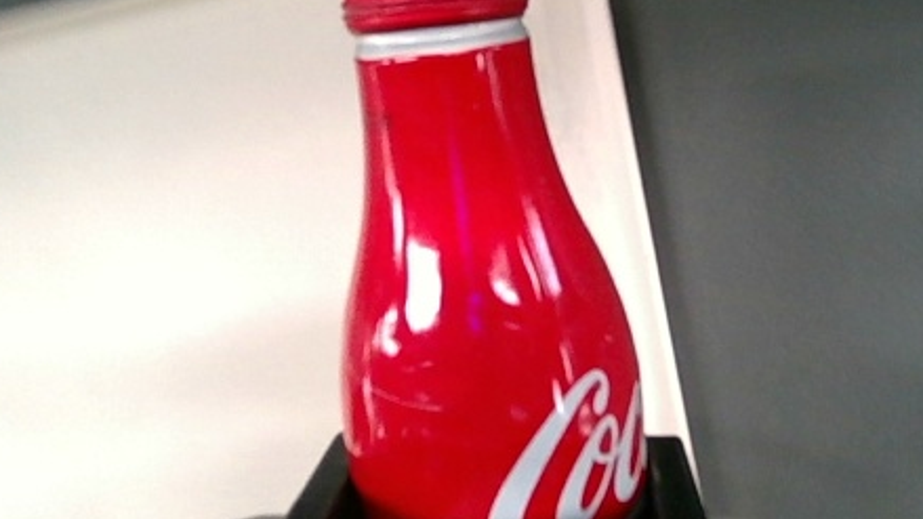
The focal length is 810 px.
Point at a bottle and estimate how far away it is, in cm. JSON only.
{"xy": [490, 368], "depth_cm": 11.1}
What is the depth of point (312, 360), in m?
0.31
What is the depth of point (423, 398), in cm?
11.3
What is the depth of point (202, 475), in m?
0.32
